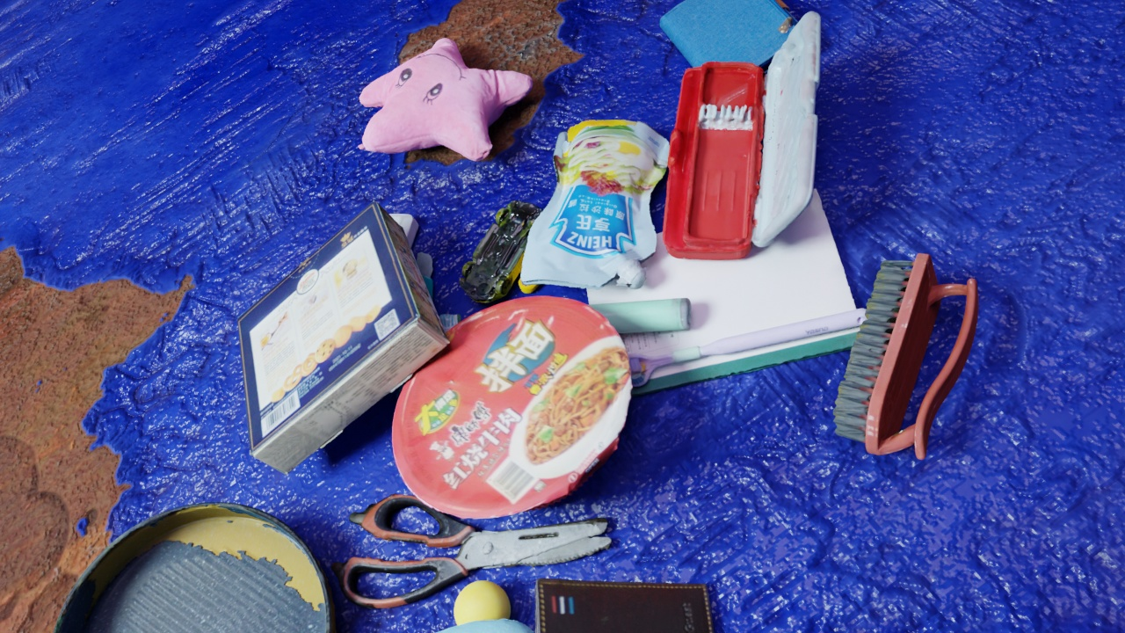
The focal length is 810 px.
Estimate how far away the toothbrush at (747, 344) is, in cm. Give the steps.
Opposite edges: (630, 371), (863, 322)
Real span parallel to the image plane ≈ 18.4 cm
Span in pixels = √((863 − 630)² + (371 − 322)²) = 238 px
Depth = focal length × real span ÷ span in pixels = 810 × 18.4 ÷ 238 = 62.6 cm
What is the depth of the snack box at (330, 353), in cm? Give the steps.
Opposite edges: (246, 415), (418, 265)
Real span parallel to the image plane ≈ 19.7 cm
Span in pixels = √((418 − 246)² + (415 − 265)²) = 228 px
Depth = focal length × real span ÷ span in pixels = 810 × 19.7 ÷ 228 = 70.0 cm
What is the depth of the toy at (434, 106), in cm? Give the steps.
Opposite edges: (361, 90), (530, 90)
Real span parallel to the image plane ≈ 17.3 cm
Span in pixels = 530 − 361 = 169 px
Depth = focal length × real span ÷ span in pixels = 810 × 17.3 ÷ 169 = 82.9 cm
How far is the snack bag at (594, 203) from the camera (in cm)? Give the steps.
Opposite edges: (594, 119), (594, 287)
Real span parallel to the image plane ≈ 14.9 cm
Span in pixels = 287 − 119 = 168 px
Depth = focal length × real span ÷ span in pixels = 810 × 14.9 ÷ 168 = 71.8 cm
